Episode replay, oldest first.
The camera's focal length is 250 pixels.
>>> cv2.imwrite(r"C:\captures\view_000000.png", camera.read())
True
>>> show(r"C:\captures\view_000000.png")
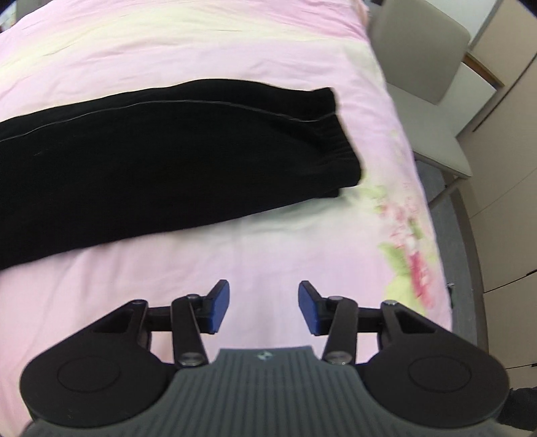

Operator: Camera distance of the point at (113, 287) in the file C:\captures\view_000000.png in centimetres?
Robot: About 20.6 cm
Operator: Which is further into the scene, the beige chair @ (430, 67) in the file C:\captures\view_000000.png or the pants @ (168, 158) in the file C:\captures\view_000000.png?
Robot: The beige chair
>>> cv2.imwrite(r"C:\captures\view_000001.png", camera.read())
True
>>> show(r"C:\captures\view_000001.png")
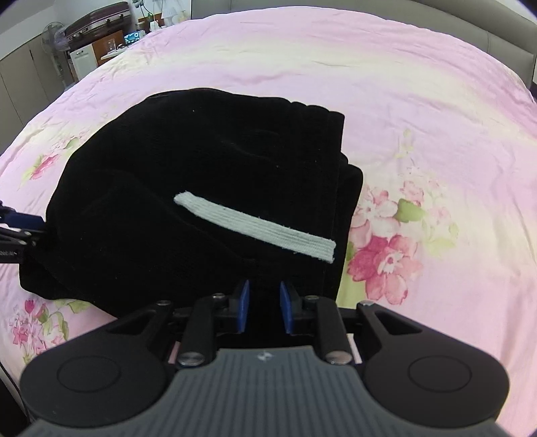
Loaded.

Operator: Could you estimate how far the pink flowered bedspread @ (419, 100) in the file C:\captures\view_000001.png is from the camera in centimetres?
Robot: About 37.7 cm
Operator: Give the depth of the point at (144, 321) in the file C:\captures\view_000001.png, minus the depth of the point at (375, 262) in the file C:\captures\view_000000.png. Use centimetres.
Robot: -17.4 cm
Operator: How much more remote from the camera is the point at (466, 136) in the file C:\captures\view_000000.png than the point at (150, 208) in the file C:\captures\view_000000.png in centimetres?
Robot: About 81.0 cm
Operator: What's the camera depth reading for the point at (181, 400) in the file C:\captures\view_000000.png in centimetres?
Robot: About 4.1 cm
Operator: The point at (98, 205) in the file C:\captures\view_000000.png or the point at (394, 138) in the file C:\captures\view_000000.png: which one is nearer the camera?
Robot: The point at (98, 205) in the file C:\captures\view_000000.png
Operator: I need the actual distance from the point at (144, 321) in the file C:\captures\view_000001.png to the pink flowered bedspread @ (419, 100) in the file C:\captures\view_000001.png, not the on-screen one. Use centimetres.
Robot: About 53.1 cm
